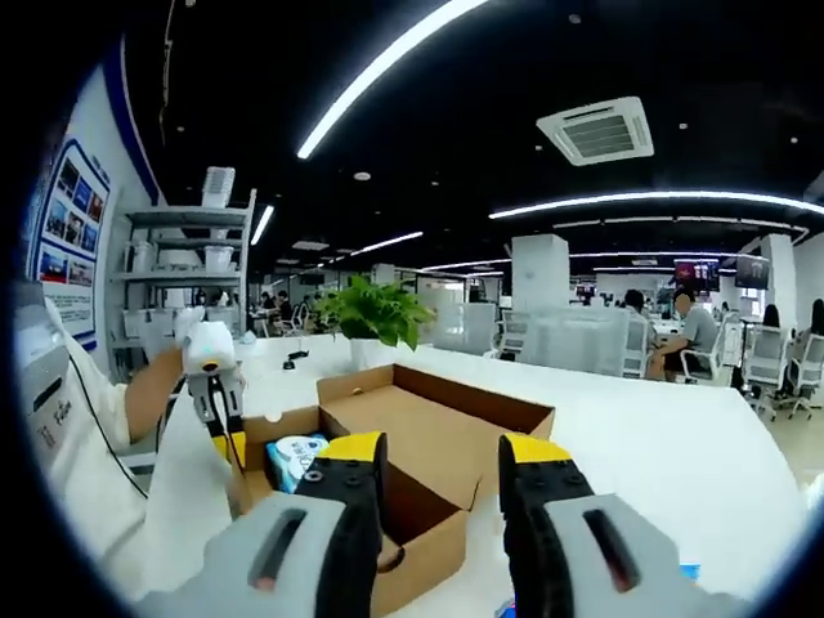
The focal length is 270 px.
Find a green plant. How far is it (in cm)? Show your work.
Pixel: (388, 314)
Opposite edges: (369, 337), (381, 286)
Size in pixels = √((381 - 369)² + (337 - 286)²) = 52 px
True size ≈ 17.1 cm
Distance = focal length × true size / size in pixels = 270 × 17.1 / 52 = 88.8 cm
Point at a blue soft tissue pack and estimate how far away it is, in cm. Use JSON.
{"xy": [290, 453], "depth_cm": 27.0}
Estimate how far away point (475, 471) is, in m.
0.221
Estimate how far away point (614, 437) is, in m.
0.399
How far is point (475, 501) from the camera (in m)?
0.171
